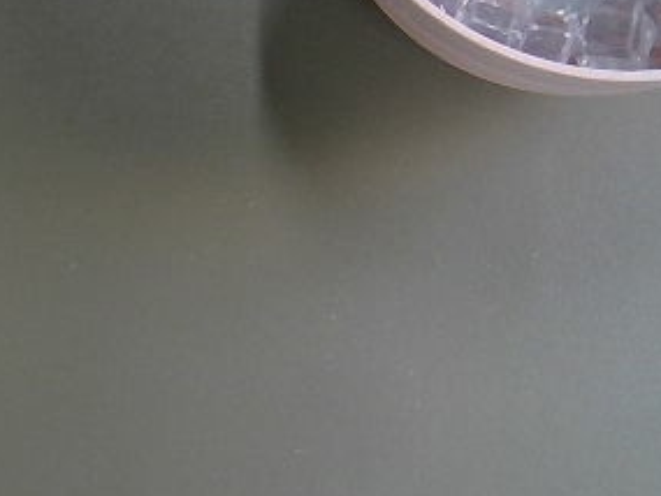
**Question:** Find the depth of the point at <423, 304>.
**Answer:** I'd say 429 millimetres.

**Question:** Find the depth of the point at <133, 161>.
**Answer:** I'd say 425 millimetres.

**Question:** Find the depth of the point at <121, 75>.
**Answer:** I'd say 431 millimetres.

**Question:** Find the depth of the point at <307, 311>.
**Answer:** I'd say 423 millimetres.

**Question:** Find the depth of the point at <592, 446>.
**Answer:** I'd say 428 millimetres.

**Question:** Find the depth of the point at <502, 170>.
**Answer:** I'd say 443 millimetres.

